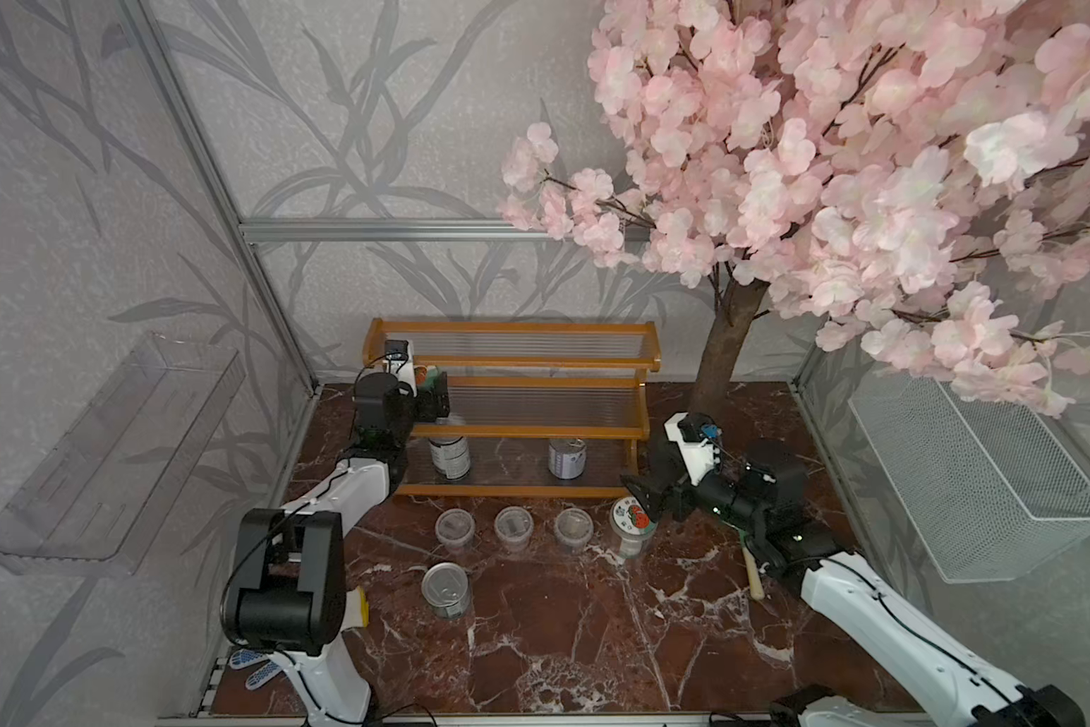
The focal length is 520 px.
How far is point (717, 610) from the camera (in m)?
0.888
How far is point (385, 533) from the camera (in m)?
0.982
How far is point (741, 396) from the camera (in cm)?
121.1
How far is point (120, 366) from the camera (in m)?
0.709
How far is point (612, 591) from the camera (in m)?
0.910
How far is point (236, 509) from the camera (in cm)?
99.8
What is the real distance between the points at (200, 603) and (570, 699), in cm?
64.3
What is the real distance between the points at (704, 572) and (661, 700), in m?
0.235
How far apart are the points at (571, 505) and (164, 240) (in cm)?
81.3
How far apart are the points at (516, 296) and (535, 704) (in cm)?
76.4
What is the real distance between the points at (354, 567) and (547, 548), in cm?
35.1
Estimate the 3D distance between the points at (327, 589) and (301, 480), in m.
0.635
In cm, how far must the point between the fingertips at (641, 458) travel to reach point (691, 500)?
10.6
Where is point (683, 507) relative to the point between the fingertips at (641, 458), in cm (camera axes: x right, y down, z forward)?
4.0, 6.1, -8.0
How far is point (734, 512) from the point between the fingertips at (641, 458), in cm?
16.2
